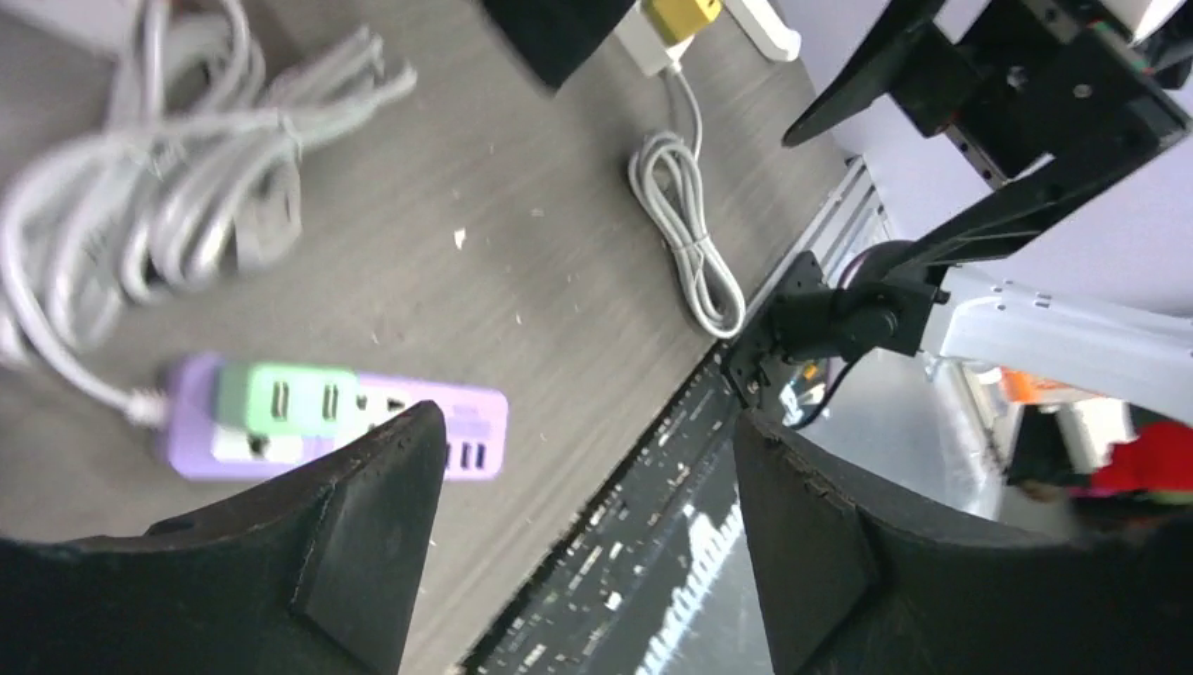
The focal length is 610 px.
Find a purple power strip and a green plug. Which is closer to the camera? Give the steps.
Purple power strip: pixel (213, 453), depth ≈ 23.8 cm
Green plug: pixel (279, 400), depth ≈ 21.3 cm
Compare the depths: 21.3 < 23.8
Closer to the camera: green plug
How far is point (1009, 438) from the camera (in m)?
1.012
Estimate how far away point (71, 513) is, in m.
0.241
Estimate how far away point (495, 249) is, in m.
0.385
